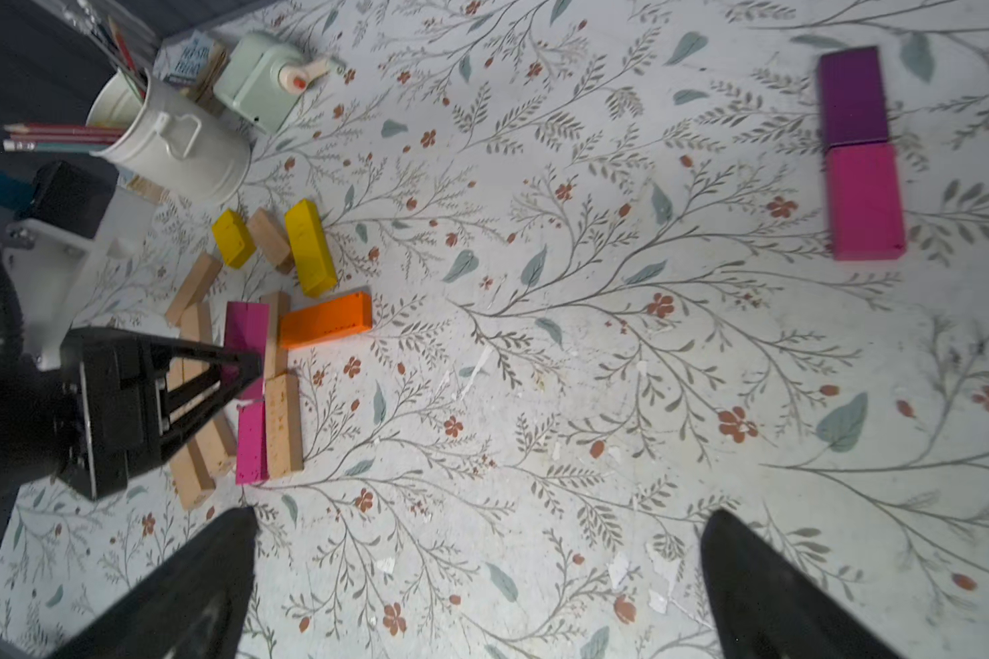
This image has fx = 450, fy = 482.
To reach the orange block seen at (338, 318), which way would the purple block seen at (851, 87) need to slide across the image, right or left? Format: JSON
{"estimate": "left"}

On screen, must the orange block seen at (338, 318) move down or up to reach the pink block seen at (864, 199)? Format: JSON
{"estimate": "up"}

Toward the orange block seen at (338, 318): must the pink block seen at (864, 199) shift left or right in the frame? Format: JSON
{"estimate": "left"}

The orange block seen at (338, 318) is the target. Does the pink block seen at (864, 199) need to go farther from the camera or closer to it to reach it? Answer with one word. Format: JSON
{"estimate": "farther"}

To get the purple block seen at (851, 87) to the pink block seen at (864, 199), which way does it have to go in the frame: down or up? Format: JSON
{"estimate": "down"}

